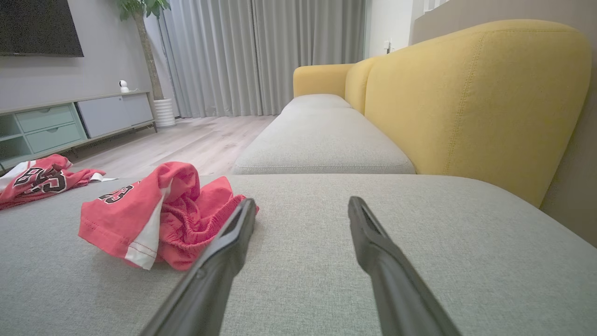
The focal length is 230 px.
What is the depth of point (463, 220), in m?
0.316
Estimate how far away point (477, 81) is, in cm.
48.8
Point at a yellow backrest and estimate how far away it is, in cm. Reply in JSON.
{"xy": [475, 92], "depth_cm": 49.4}
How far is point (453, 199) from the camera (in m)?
0.372
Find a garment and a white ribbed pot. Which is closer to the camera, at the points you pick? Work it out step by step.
Garment: pixel (156, 220), depth ≈ 22.9 cm
White ribbed pot: pixel (164, 115), depth ≈ 311.3 cm
Compare the depths: 22.9 < 311.3
Closer: garment
